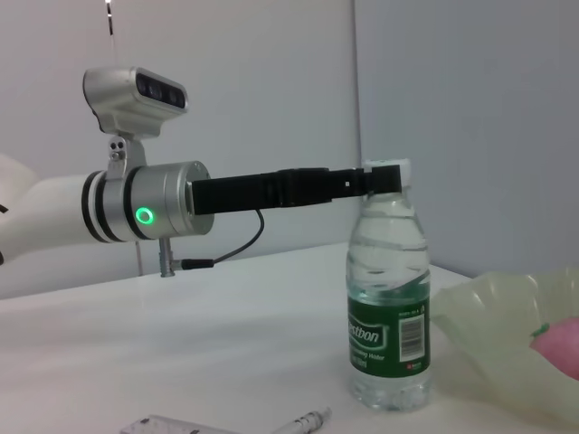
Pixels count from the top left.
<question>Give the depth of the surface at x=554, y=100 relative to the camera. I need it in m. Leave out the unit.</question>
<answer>0.555</answer>
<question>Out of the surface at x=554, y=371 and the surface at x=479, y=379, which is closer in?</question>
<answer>surface at x=554, y=371</answer>
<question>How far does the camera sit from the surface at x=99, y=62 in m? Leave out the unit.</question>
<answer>0.722</answer>
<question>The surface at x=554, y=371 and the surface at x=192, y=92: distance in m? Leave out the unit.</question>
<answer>0.596</answer>
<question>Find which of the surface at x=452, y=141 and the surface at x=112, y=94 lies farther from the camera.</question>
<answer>surface at x=452, y=141</answer>
